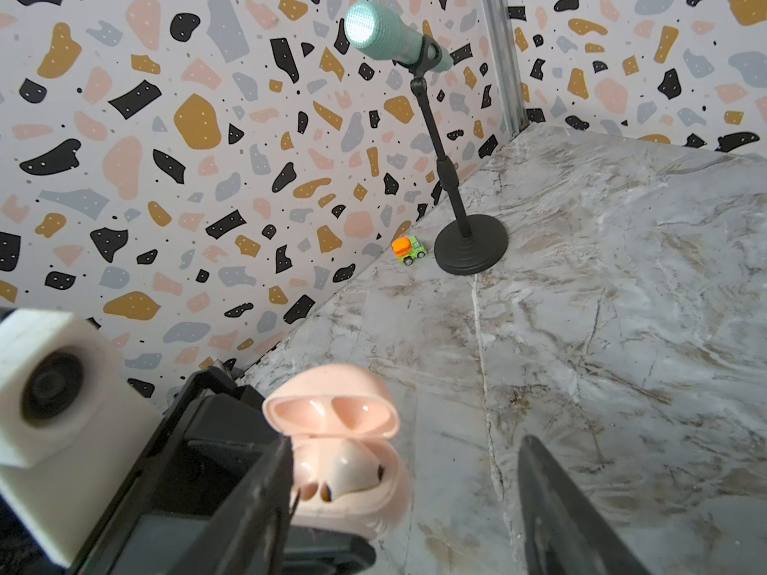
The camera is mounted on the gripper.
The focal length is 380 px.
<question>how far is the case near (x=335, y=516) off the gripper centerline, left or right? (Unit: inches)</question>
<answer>It's 0.8 inches left.</answer>
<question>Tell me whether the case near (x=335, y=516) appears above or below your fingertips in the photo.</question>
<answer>The case near (x=335, y=516) appears below the fingertips in the photo.</answer>
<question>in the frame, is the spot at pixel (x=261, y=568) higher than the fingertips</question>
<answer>No.</answer>
